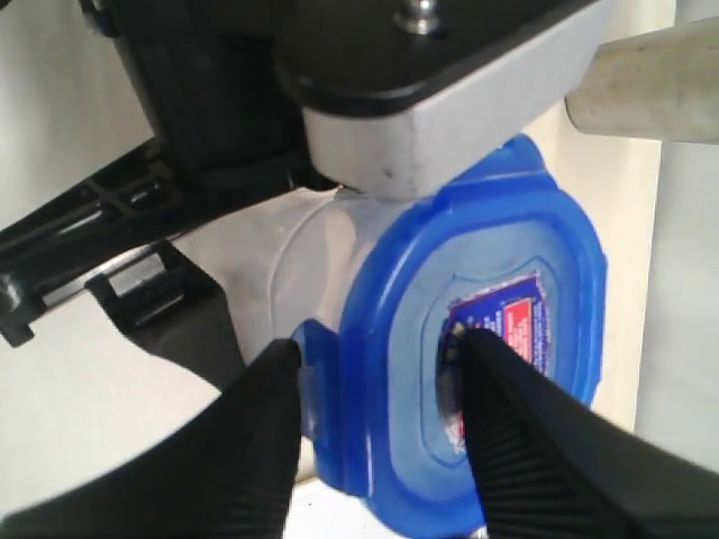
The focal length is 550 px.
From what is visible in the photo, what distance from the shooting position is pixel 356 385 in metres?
0.10

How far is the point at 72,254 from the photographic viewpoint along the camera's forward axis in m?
0.11

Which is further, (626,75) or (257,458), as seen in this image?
(626,75)

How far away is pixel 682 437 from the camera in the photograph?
1.744ft

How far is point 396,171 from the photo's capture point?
0.235 feet

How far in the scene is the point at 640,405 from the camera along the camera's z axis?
0.56 m

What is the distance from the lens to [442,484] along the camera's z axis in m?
0.12

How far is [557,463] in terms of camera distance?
0.07 m

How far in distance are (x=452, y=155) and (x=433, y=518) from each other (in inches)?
3.29

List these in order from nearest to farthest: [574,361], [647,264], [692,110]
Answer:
[574,361], [692,110], [647,264]

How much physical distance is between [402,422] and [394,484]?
1.3cm

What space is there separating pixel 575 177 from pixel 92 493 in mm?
408

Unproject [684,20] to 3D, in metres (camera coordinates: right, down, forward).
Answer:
(0.269, -0.185, 0.461)

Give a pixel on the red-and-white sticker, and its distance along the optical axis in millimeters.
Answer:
(520,327), 129 millimeters

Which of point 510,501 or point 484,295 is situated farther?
point 484,295

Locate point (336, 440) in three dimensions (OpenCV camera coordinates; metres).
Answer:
(-0.004, 0.039, 0.109)

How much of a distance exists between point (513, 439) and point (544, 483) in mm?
14

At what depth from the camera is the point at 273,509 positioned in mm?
89
